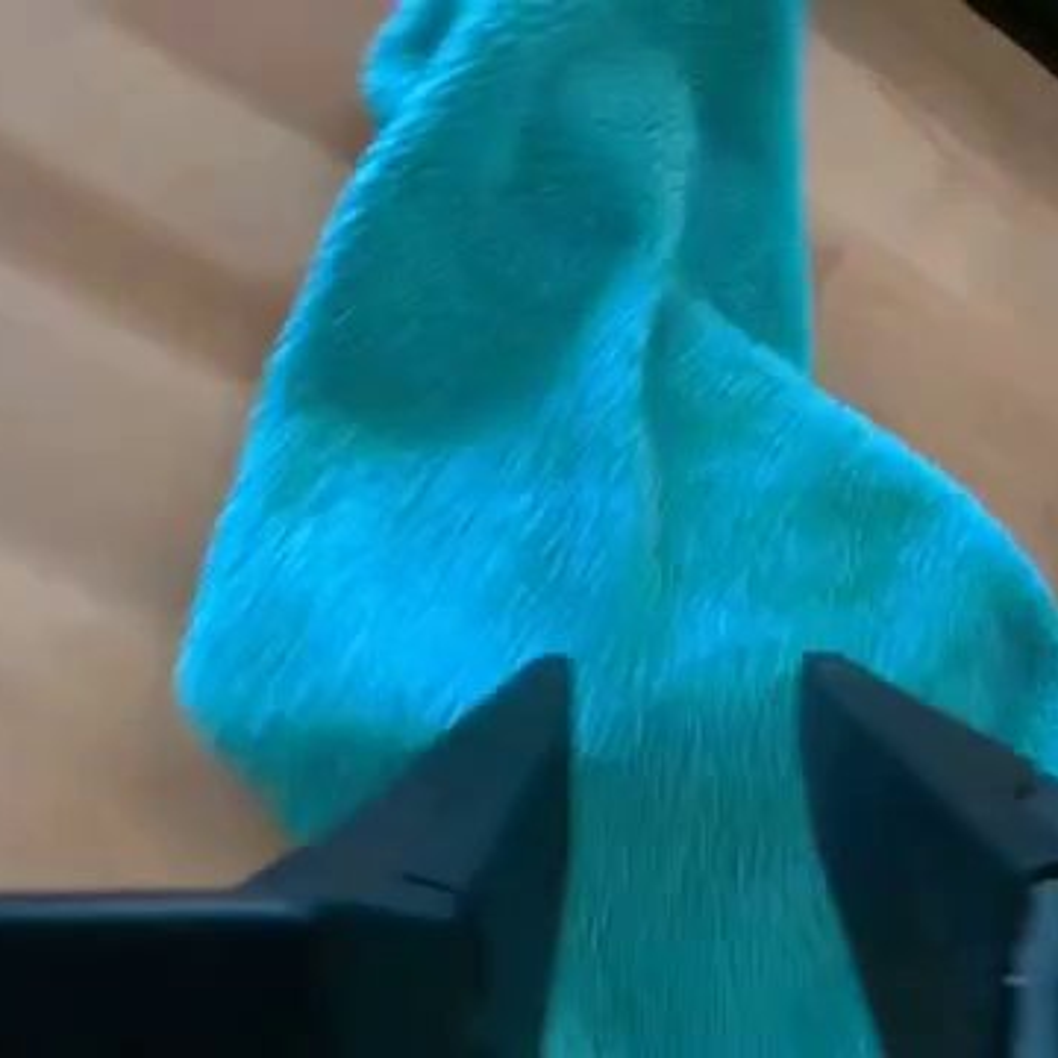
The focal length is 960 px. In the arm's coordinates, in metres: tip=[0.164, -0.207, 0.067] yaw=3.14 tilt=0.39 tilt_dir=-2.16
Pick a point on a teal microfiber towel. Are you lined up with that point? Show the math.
Teal microfiber towel: pixel (562, 474)
Where the gripper would land: (608, 631)
Gap right in the picture ≈ -0.007 m
Gap up in the picture ≈ 0.026 m
Picture right, in the arm's axes = (cos(yaw), sin(yaw)) = (cos(3.14), sin(3.14)) = (-1.000, 0.002)
Picture up, in the arm's axes = (-sin(yaw), cos(yaw)) = (-0.002, -1.000)
Move = gap right × picture right + gap up × picture up = -0.007 × (-1.000, 0.002) + 0.026 × (-0.002, -1.000) = (0.007, -0.026) m
New position = tip + move = (0.164, -0.207) + (0.007, -0.026) = (0.171, -0.233) m
Distance to move = √(0.007² + (-0.026)²) = 0.027 m
Lined up (within 0.02 m)? 0.027 ≥ 0.02, so no
